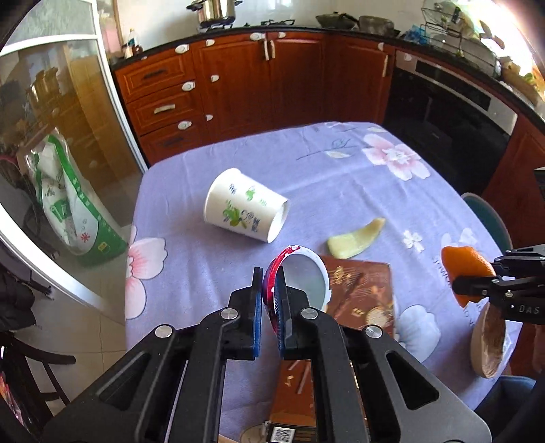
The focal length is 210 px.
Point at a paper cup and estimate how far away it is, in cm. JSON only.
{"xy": [239, 205], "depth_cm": 22.4}
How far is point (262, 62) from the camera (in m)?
0.921
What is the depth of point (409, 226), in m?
0.251
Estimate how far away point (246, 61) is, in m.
0.890
